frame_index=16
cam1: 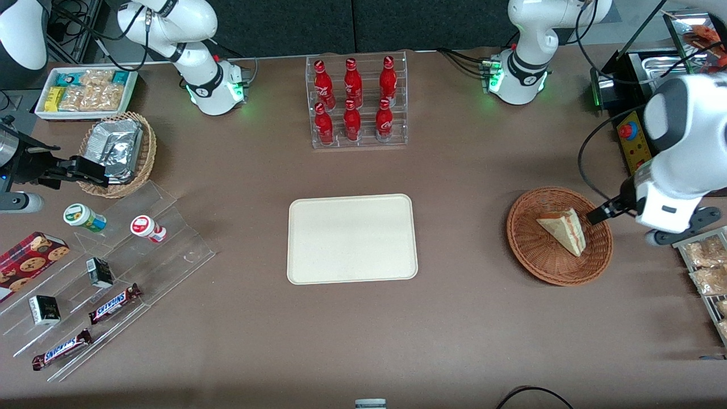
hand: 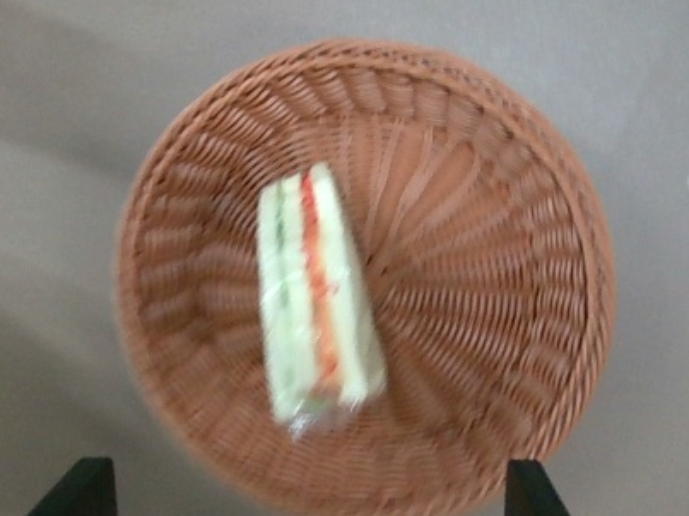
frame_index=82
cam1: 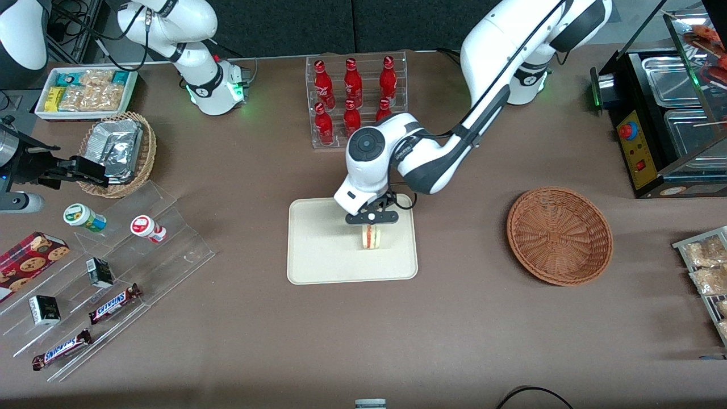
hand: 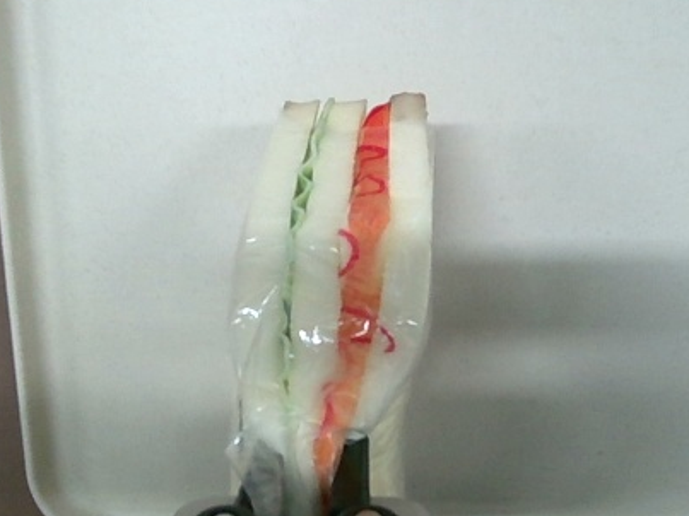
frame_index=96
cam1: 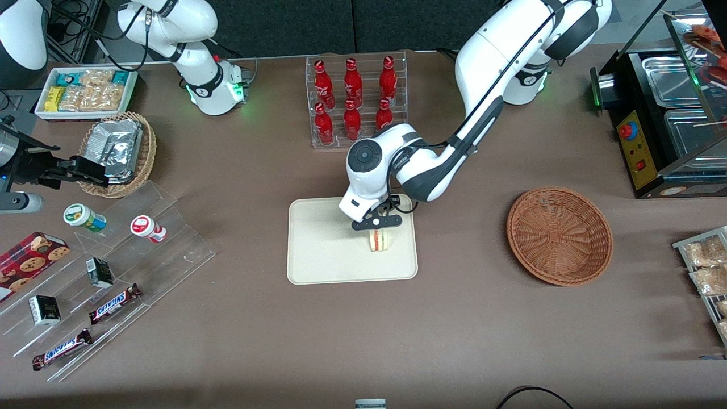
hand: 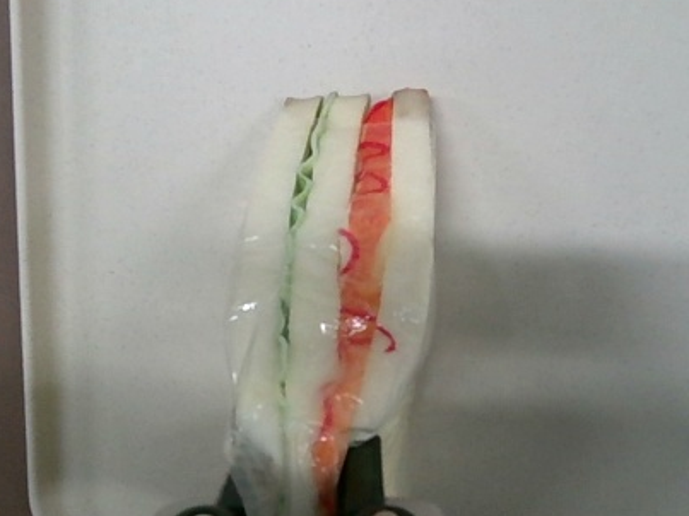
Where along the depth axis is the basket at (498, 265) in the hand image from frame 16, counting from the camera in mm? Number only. 409
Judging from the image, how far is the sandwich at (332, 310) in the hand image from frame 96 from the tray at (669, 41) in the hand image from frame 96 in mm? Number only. 134
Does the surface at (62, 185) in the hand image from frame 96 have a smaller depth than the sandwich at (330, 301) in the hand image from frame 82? no
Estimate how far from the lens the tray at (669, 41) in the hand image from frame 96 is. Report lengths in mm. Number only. 199
